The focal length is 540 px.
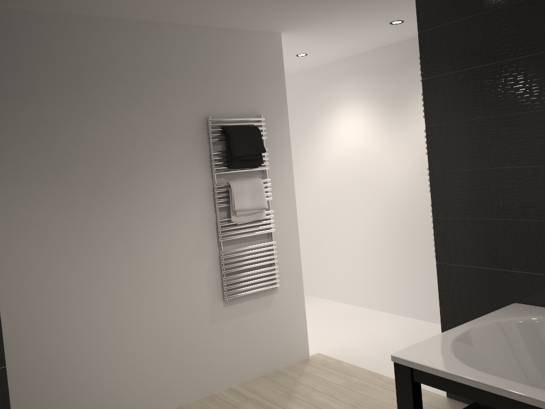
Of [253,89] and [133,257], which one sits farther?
[253,89]

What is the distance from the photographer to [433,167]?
10.7 ft

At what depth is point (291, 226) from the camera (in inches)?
163

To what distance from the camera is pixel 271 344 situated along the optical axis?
13.2 feet

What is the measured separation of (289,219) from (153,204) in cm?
113

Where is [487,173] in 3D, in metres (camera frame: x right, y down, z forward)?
(1.18, -0.17, 2.97)

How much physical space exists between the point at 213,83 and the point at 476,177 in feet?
6.01

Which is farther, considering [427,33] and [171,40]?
[171,40]

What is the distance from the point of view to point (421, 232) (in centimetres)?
486

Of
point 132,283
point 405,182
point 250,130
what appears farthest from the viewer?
point 405,182

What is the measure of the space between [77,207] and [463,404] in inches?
102

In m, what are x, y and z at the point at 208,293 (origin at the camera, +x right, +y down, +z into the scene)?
(-0.44, 0.61, 3.71)

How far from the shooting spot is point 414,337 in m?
4.53

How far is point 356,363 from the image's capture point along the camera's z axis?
160 inches

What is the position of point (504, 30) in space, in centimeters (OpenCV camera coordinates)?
(121, -91, 279)

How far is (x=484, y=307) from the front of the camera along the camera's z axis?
3.09 meters

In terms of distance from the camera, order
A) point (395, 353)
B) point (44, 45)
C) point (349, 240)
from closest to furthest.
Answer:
point (395, 353), point (44, 45), point (349, 240)

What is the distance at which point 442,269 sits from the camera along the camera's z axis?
10.8ft

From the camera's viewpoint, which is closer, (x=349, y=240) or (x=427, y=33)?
(x=427, y=33)

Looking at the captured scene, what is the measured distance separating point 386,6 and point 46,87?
2.24 metres

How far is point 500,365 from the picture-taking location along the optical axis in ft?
8.43

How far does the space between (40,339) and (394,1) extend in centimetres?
301

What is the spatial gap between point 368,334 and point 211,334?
1.61m
